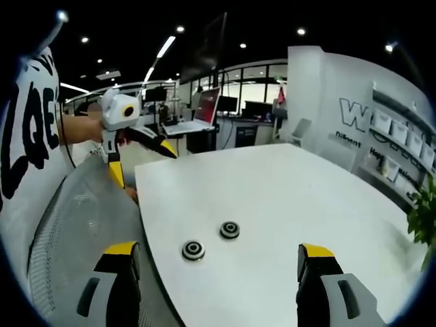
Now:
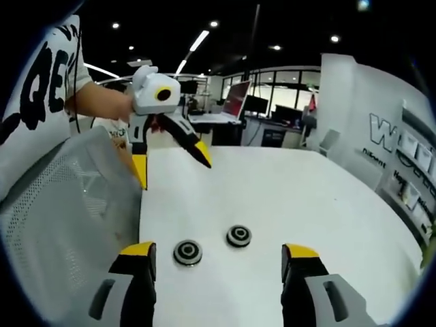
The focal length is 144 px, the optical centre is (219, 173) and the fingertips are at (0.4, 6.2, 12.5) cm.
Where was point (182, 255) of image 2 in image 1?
[189, 252]
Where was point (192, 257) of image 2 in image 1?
[197, 253]
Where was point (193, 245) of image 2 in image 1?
[196, 244]
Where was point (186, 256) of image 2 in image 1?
[192, 253]
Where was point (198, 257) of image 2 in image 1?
[202, 252]
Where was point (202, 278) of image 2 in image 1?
[208, 268]
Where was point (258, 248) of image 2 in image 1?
[247, 237]
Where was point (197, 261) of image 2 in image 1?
[201, 256]
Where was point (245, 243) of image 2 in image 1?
[235, 235]
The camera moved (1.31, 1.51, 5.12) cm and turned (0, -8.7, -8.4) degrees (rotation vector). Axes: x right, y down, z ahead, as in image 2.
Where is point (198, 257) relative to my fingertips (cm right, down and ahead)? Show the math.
Match in image 1: (202, 252)
Lens distortion: too large to triangulate
Depth ≈ 18.3 cm
Right of the camera ≈ -3.0 cm
Down from the camera ≈ 12.1 cm
From the fingertips = (right, down, depth) - fingertips = (-3.0, 12.1, 18.3) - (0.4, 6.2, 12.5) = (-3.4, 5.9, 5.8) cm
Would closing now pinch that exact spot? no
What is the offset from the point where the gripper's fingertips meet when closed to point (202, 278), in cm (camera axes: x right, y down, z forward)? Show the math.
Match in image 1: (208, 268)
Lens distortion: too large to triangulate
Depth ≈ 16.7 cm
Right of the camera ≈ -2.4 cm
Down from the camera ≈ 15.2 cm
From the fingertips = (right, down, depth) - fingertips = (-2.4, 15.2, 16.7) - (0.4, 6.2, 12.5) = (-2.8, 9.0, 4.2) cm
Would closing now pinch that exact spot? no
